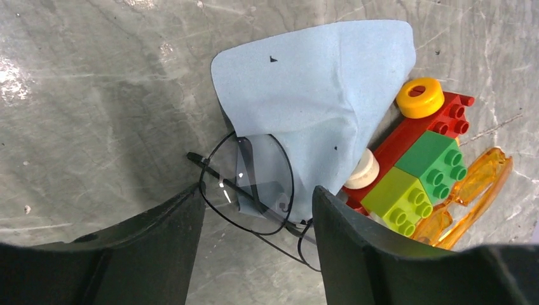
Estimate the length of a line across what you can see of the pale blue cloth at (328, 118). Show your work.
True size ~ 8.8 cm
Edges: (305, 29), (345, 180)
Size in the image = sqrt((345 - 305)**2 + (180 - 29)**2) = 156 px
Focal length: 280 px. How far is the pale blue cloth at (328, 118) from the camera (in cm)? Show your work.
Distance = focal length * true size / size in the image = 280 * 8.8 / 156 = 15.8 cm
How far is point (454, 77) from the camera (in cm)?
21.2
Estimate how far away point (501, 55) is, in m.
0.228
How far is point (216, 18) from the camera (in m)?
0.125
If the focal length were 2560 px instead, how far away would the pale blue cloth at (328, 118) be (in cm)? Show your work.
Distance = focal length * true size / size in the image = 2560 * 8.8 / 156 = 144.4 cm
